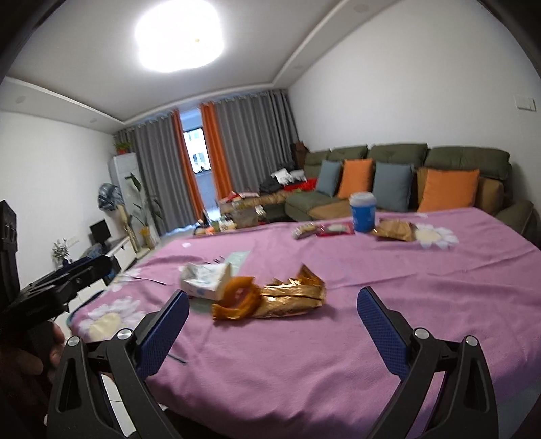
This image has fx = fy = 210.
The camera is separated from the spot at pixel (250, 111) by 343 cm.
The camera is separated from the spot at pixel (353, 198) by 41 cm.
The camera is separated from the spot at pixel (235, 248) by 47 cm.
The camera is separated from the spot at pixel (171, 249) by 54 cm.
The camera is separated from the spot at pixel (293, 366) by 17 cm.
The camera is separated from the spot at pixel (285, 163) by 366 cm.
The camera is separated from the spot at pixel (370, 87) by 162 cm.
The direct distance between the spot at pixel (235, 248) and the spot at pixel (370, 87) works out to 226 cm.
